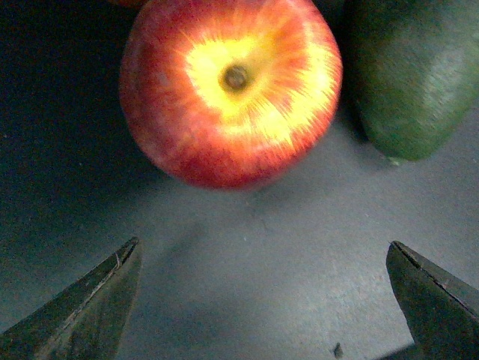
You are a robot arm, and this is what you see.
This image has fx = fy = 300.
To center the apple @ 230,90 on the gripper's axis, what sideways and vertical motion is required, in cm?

Left 1.1 cm / up 4.9 cm

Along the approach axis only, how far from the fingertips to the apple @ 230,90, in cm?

Approx. 1.6 cm

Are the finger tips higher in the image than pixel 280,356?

Yes

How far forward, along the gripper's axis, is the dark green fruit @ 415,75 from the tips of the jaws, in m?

Approx. 0.047 m

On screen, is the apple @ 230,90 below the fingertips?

No

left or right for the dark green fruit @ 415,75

Right

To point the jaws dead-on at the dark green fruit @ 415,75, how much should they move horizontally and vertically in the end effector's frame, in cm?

Right 6.1 cm / up 4.8 cm

